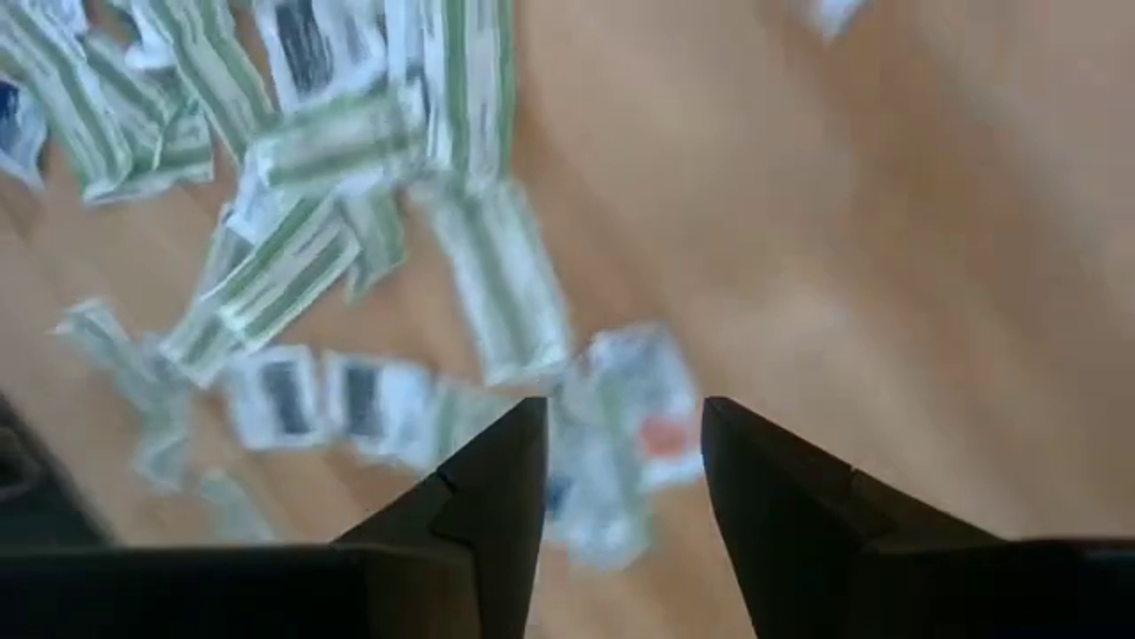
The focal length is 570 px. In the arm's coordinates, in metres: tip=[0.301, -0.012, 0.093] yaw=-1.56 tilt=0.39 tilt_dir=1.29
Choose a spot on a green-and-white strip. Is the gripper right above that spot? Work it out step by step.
Green-and-white strip: at (483, 222)
Where the gripper would land: (715, 303)
Offset right in the picture ~ -0.087 m
Offset up in the picture ~ 0.026 m
Picture right, in the arm's axes = (cos(yaw), sin(yaw)) = (cos(-1.56), sin(-1.56)) = (0.011, -1.000)
Picture up, in the arm's axes = (-sin(yaw), cos(yaw)) = (1.000, 0.011)
Move = offset right * picture right + offset up * picture up = -0.087 * (0.011, -1.000) + 0.026 * (1.000, 0.011) = (0.025, 0.087) m
Target = tip + move = (0.301, -0.012) + (0.025, 0.087) = (0.326, 0.075) m
Distance to move = sqrt(0.025**2 + 0.087**2) = 0.091 m
Lined up (within 0.02 m)? 0.091 >= 0.02, so no
